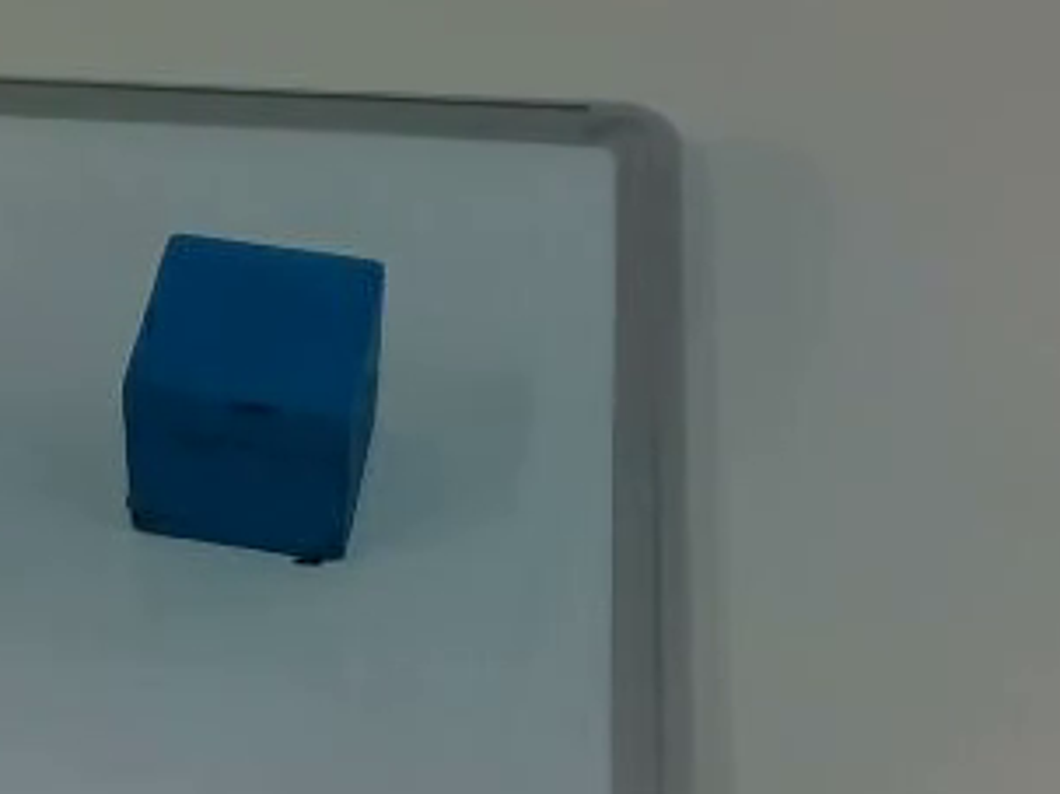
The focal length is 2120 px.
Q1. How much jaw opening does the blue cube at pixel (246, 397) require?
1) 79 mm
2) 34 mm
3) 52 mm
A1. 3

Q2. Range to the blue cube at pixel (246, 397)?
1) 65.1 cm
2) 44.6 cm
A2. 2

